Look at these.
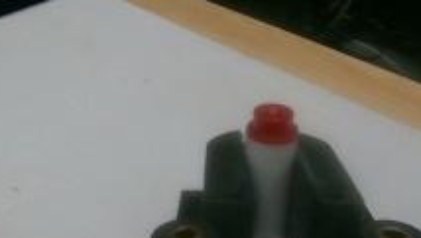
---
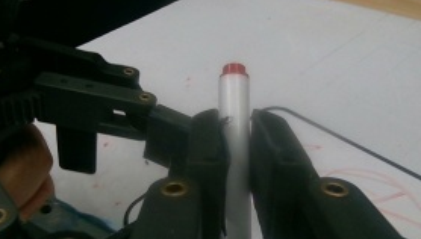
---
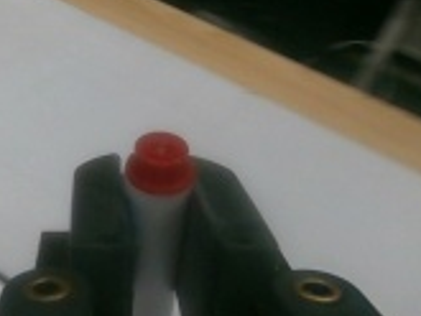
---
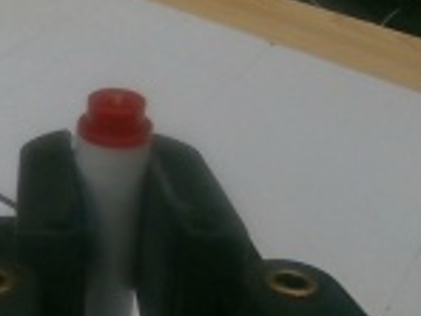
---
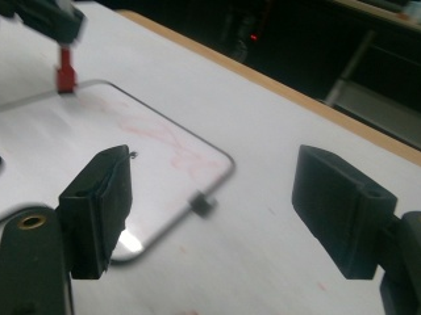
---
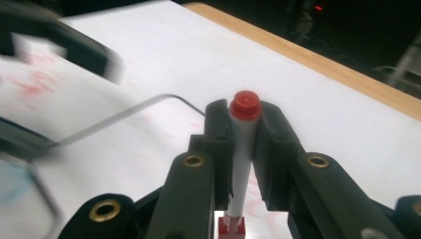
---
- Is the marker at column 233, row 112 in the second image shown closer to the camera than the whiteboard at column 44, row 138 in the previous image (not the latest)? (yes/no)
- Yes.
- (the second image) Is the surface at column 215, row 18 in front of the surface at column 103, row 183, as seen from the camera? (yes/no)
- No.
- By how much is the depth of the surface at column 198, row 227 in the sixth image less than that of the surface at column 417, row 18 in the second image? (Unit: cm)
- 34.5 cm.
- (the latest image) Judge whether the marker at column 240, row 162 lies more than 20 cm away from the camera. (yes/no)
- No.
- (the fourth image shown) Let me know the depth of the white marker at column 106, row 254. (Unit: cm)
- Approximately 9.4 cm.
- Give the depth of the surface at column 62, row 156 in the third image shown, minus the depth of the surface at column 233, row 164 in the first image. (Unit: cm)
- 17.0 cm.
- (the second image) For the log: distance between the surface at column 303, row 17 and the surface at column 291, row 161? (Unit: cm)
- Approximately 37.0 cm.
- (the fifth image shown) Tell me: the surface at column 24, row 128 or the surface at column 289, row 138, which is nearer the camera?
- The surface at column 24, row 128.
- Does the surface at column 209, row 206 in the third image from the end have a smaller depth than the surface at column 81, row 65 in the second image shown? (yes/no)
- Yes.
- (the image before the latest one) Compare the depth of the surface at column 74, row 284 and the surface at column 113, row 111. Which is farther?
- The surface at column 113, row 111.
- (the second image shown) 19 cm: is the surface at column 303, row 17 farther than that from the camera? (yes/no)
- Yes.
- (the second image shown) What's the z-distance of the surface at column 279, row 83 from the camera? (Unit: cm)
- Approximately 31.4 cm.
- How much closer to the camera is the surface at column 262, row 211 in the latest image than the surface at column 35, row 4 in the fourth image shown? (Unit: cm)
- 20.9 cm.
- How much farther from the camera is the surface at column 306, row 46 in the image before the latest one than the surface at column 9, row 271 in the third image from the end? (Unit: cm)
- 158.9 cm.
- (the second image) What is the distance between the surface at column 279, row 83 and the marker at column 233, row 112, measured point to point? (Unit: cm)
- Approximately 22.1 cm.
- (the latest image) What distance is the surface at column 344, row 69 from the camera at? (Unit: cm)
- Approximately 42.7 cm.
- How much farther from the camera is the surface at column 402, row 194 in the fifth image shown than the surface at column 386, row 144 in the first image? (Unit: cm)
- 4.5 cm.
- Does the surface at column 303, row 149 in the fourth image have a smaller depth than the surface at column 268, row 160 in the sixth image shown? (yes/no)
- No.
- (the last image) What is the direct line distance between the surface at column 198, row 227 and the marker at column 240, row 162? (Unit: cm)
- Approximately 4.9 cm.
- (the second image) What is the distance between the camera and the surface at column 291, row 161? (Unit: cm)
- Approximately 7.6 cm.
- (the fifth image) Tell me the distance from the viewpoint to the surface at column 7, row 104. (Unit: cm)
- Approximately 24.9 cm.
